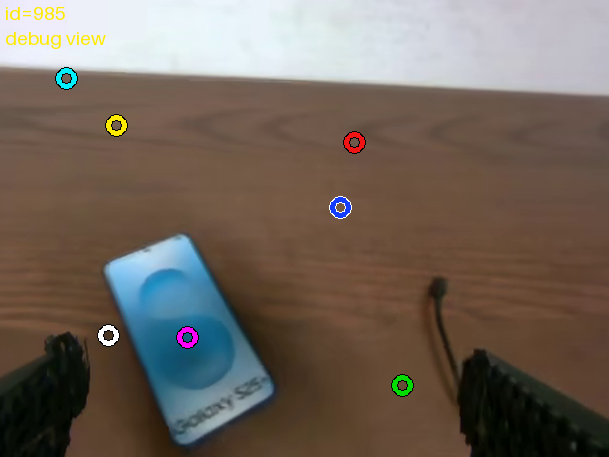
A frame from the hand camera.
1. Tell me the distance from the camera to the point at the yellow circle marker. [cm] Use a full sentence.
Measured from the camera, the point at the yellow circle marker is 43.7cm away.
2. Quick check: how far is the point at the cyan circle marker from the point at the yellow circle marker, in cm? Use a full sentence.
The vector from the point at the cyan circle marker to the point at the yellow circle marker has a length of 11.5cm.
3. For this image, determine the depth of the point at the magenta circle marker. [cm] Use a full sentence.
The camera is separated from the point at the magenta circle marker by 29.8cm.
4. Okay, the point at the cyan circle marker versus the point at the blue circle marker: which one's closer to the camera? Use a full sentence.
Of the two, the point at the cyan circle marker and the point at the blue circle marker, the one nearest the camera is the point at the blue circle marker.
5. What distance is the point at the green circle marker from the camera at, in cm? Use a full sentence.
Along the camera's viewing axis, the point at the green circle marker is 30.9cm out.
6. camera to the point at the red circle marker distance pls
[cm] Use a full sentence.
From the viewpoint of this photo, the point at the red circle marker is 47.9cm away.
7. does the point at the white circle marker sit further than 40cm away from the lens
No.
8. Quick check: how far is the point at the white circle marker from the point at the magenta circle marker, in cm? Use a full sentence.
The point at the white circle marker and the point at the magenta circle marker sit about 5.9cm from each other.
